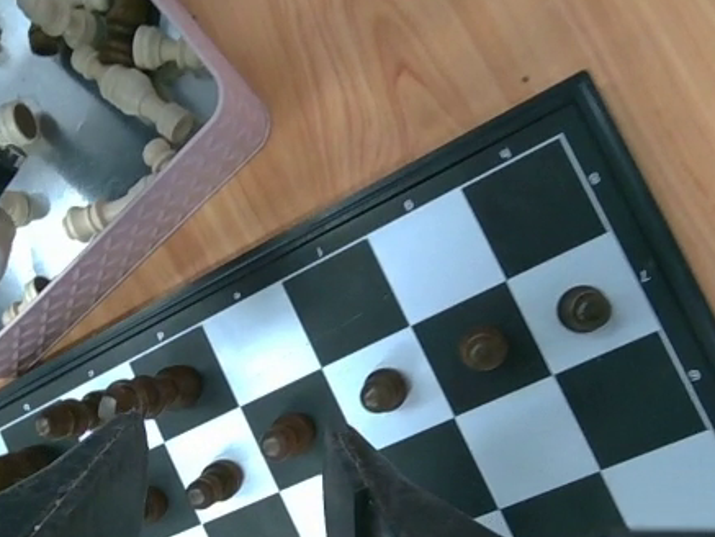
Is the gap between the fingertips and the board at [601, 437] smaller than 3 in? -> No.
